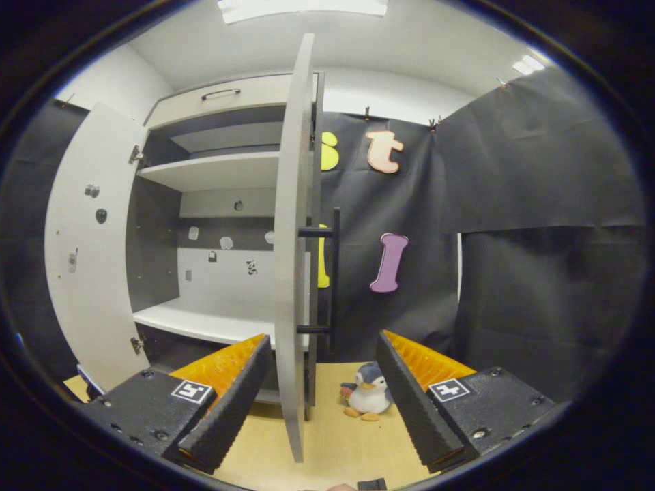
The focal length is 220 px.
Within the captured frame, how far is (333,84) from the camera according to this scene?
1171mm

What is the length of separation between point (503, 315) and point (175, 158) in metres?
1.266

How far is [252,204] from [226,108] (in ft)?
1.169

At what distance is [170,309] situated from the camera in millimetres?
551

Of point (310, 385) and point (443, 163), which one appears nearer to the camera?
point (310, 385)

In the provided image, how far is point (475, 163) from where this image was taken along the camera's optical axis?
708mm

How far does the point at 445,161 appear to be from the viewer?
93.8cm

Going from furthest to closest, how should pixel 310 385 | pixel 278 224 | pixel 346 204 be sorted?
1. pixel 346 204
2. pixel 310 385
3. pixel 278 224

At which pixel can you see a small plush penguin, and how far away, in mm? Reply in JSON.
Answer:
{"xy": [366, 400], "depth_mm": 441}

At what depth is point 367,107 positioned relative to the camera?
1.078 meters

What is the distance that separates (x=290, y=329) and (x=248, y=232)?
0.585 m

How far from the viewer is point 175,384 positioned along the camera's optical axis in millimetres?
59

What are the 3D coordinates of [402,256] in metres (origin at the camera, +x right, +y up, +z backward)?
(0.340, -0.057, -0.955)

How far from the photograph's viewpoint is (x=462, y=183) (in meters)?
0.812

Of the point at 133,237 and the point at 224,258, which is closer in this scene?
the point at 133,237

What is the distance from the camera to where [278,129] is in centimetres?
54.7

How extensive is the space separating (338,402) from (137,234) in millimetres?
806

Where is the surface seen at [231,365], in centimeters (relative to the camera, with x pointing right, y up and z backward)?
(-5.3, -7.5, -9.6)
